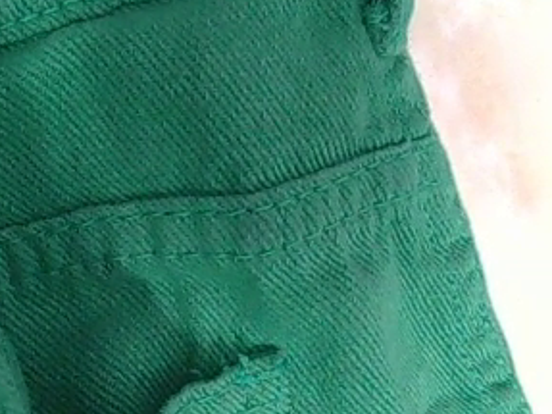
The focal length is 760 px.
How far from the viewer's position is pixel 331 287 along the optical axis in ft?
0.49

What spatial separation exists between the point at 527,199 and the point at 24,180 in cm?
14.1

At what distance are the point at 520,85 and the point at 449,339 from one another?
7.6cm

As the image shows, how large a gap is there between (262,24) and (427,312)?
0.07m

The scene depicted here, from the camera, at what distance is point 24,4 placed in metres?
0.12

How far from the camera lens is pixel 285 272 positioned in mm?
145

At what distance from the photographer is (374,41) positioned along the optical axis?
16.2 centimetres

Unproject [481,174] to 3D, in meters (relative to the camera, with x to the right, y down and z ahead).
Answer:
(0.052, -0.008, 0.203)

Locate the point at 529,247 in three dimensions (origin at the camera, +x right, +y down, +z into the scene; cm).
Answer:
(6.7, 1.1, 21.4)

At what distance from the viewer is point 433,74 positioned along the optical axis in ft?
0.64

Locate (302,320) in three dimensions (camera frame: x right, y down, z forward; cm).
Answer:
(0.5, 2.2, 14.7)

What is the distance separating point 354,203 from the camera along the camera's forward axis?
154mm

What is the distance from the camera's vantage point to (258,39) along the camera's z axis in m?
0.14

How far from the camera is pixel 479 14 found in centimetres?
20.2

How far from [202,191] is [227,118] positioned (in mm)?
14

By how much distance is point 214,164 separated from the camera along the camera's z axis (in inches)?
5.48
